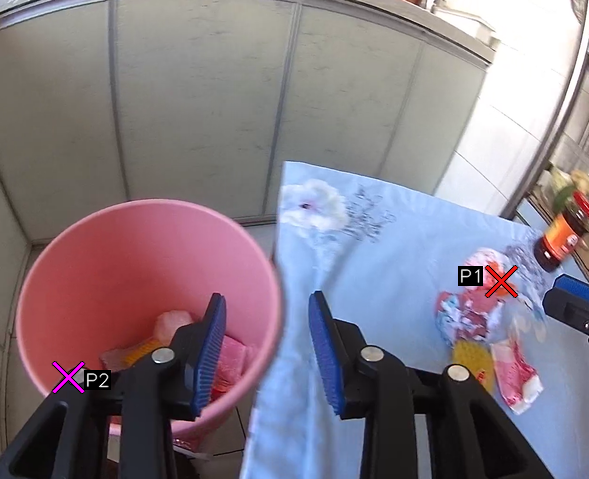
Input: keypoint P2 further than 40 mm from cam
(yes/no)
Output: Yes
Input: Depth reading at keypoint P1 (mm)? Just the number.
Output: 256
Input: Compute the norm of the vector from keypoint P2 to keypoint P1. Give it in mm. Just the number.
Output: 349
